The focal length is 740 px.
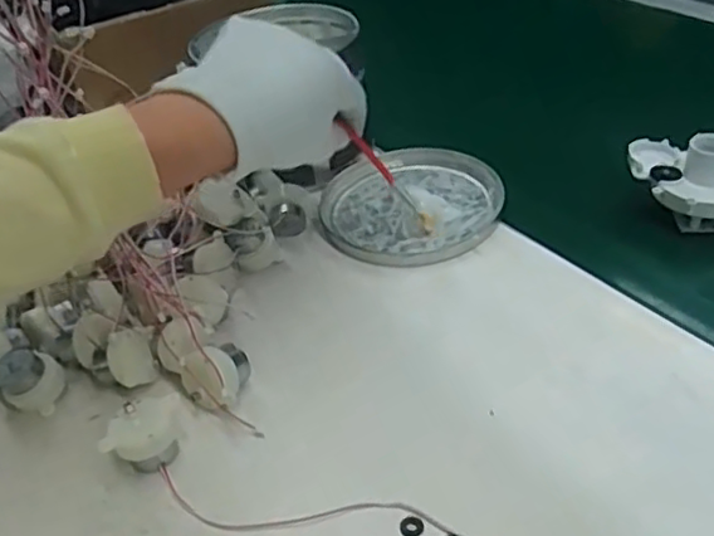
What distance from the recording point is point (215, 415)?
40.5 centimetres

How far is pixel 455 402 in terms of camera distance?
392 mm

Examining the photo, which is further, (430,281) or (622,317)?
(430,281)

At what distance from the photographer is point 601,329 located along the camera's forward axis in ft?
1.378

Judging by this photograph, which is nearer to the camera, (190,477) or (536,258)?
(190,477)

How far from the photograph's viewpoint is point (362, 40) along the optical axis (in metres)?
1.070

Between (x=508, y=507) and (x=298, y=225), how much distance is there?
25.5cm

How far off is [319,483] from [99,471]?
114 millimetres

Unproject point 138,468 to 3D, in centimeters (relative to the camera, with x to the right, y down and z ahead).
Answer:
(-10.9, 10.0, 37.6)

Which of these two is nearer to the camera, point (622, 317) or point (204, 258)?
point (622, 317)

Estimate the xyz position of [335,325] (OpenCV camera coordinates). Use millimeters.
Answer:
(-13, 35, 448)

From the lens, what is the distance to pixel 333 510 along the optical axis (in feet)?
1.143

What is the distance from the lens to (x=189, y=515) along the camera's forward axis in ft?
1.175

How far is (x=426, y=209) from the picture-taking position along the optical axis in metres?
0.510

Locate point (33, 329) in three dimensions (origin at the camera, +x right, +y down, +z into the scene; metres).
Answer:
(-0.189, 0.036, 0.440)

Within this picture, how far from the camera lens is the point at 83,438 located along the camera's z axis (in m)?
0.400

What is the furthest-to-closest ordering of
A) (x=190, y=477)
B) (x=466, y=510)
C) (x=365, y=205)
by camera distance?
(x=365, y=205)
(x=190, y=477)
(x=466, y=510)

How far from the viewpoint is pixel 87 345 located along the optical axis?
42.8 centimetres

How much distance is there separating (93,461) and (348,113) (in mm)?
246

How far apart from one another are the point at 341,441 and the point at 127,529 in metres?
0.109

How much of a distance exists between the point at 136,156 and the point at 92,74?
128 millimetres

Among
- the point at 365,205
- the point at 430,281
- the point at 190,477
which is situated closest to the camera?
the point at 190,477

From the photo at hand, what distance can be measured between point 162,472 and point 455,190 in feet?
0.953
